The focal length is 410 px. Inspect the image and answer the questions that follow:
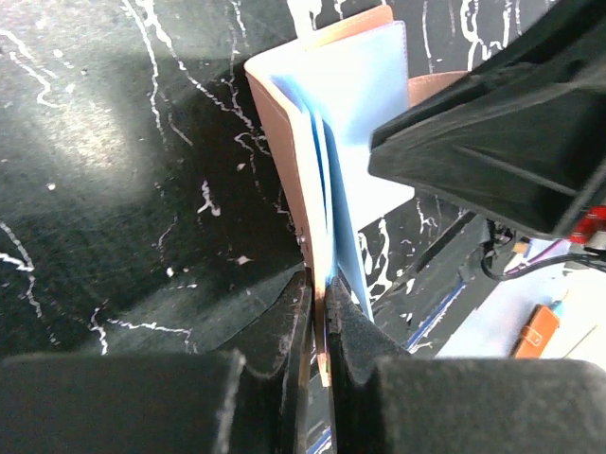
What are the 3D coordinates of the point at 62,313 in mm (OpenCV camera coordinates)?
(-80, 29, 139)

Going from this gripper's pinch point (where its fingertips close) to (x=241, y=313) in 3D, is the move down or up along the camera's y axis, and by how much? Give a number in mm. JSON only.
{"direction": "down", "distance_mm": 22}

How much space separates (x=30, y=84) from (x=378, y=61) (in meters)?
0.14

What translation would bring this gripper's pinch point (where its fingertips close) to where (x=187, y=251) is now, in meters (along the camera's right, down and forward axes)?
(-0.051, -0.010, 0.015)

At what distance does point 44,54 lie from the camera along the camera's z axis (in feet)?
0.38

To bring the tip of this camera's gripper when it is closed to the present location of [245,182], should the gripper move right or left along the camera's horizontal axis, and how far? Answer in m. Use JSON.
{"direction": "left", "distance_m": 0.029}

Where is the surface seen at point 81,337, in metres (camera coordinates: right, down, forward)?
(-0.077, 0.039, 0.146)

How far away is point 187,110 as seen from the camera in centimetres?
14.7

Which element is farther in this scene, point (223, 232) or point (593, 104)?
point (223, 232)

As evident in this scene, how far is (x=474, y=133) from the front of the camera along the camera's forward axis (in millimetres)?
148

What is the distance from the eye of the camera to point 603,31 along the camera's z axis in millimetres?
114

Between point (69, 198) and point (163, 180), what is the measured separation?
0.03 meters

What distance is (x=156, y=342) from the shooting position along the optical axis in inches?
6.62

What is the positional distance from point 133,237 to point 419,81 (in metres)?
0.16

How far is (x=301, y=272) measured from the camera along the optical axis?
143 millimetres

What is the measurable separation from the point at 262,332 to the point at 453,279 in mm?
314

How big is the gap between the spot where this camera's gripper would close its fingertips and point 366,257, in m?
0.11

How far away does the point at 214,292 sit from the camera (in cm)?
18.0

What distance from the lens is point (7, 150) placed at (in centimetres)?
11.5

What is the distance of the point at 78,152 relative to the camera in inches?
5.02

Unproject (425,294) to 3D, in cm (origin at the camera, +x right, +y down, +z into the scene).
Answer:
(10.2, 5.6, 33.5)

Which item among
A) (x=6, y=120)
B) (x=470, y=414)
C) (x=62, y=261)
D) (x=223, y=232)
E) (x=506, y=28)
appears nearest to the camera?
(x=470, y=414)

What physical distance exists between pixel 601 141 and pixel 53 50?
0.17 m

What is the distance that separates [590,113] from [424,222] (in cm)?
16.9

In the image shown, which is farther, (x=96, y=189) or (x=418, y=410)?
(x=96, y=189)

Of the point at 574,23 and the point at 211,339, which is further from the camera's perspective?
the point at 211,339

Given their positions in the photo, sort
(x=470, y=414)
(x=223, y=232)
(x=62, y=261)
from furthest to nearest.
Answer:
(x=223, y=232)
(x=62, y=261)
(x=470, y=414)
